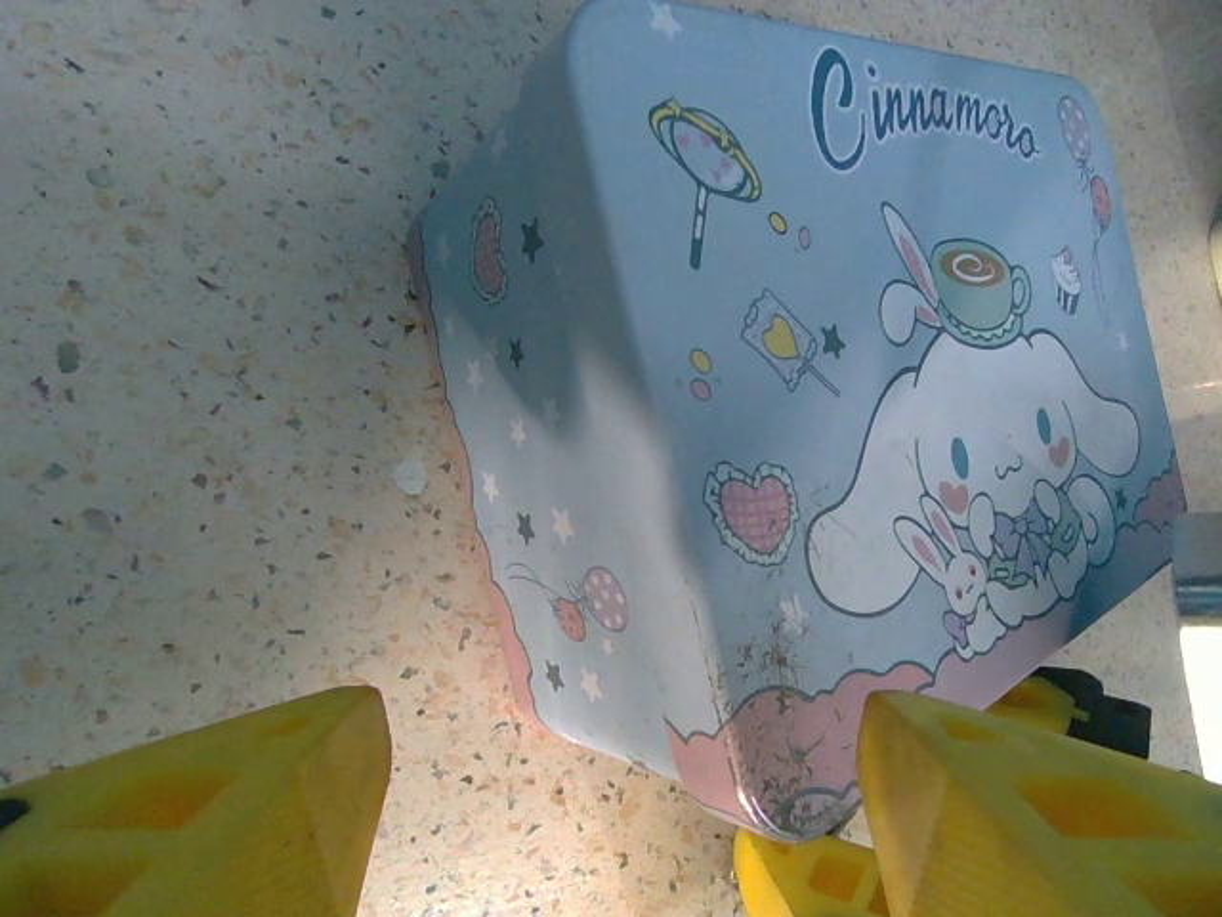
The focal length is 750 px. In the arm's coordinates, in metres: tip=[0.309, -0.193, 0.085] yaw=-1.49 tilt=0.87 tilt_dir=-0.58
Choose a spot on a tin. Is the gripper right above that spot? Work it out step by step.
Tin: at (802, 383)
Where the gripper would land: (411, 675)
Error right in the image ~ 0.036 m
Error up in the image ~ 0.051 m
Image right, in the arm's axes = (cos(yaw), sin(yaw)) = (cos(-1.49), sin(-1.49)) = (0.081, -0.997)
Image up, in the arm's axes = (-sin(yaw), cos(yaw)) = (0.997, 0.081)
Move = error right * image right + error up * image up = 0.036 * (0.081, -0.997) + 0.051 * (0.997, 0.081) = (0.054, -0.032) m
Goal = tip + move = (0.309, -0.193) + (0.054, -0.032) = (0.363, -0.225) m
Distance to move = sqrt(0.054**2 + (-0.032)**2) = 0.063 m
Lined up (within 0.02 m)? 0.063 >= 0.02, so no
